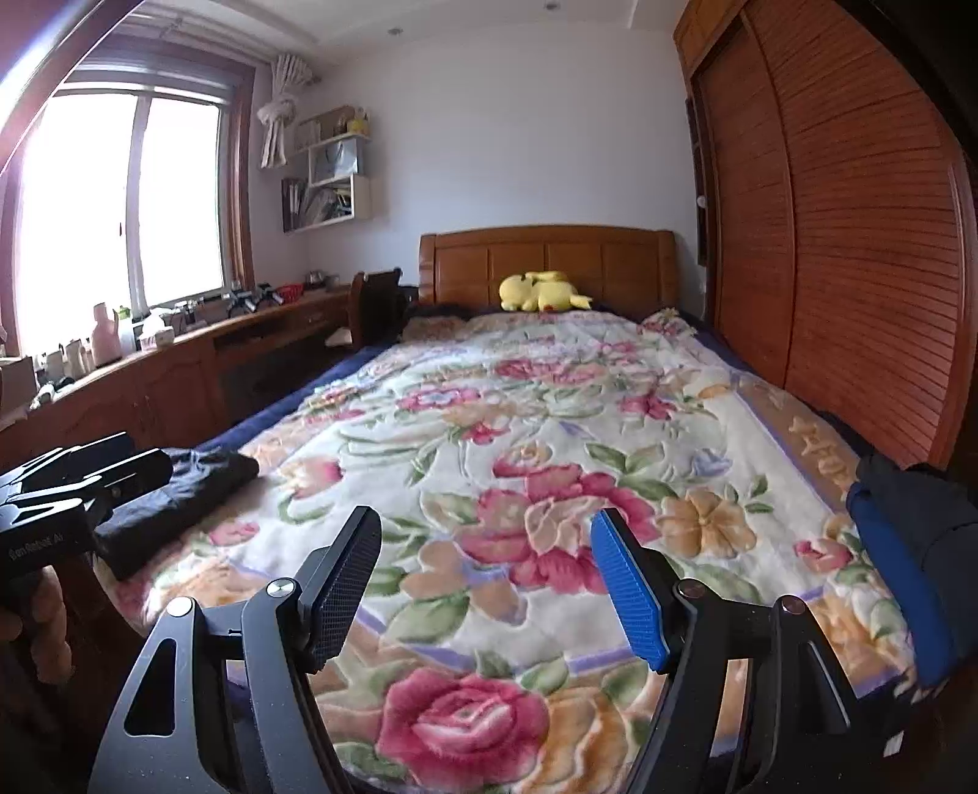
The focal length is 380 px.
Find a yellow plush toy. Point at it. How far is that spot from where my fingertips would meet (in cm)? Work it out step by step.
Where the fingertips would meet: at (492, 519), depth ≈ 12.9 cm
Yellow plush toy: at (548, 291), depth ≈ 165.6 cm
Ahead = object depth - fingertip depth = 165.6 - 12.9 = 152.7 cm
Right of the fingertips ≈ 27.0 cm
Down from the fingertips ≈ -59.9 cm
Straight-line distance = sqrt(ahead^2 + right^2 + down^2) = sqrt(152.7^2 + 27.0^2 + (-59.9)^2) = 166.2 cm
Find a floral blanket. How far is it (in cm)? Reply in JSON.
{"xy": [487, 668], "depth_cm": 27.3}
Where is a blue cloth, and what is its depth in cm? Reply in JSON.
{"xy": [276, 411], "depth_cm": 86.9}
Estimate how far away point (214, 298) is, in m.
1.431
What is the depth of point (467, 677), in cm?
26.4
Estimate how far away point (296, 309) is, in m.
1.603
